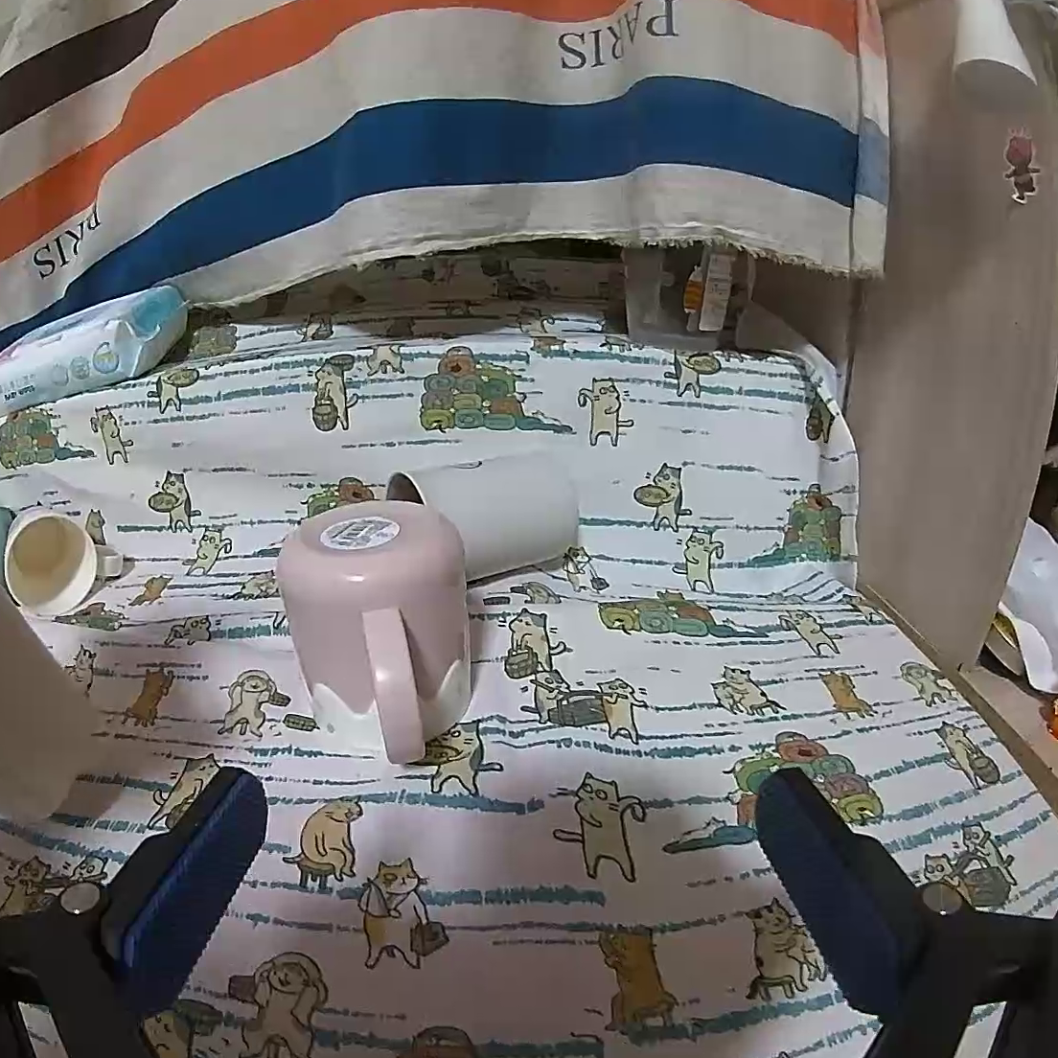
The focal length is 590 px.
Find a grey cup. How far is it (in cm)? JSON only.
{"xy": [494, 517], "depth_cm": 35.7}
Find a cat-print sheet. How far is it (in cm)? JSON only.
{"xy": [609, 818], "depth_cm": 22.7}
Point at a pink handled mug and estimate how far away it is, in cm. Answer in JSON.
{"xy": [375, 627], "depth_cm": 21.7}
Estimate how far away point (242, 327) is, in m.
0.450
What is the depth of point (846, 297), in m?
0.375
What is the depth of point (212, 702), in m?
0.280
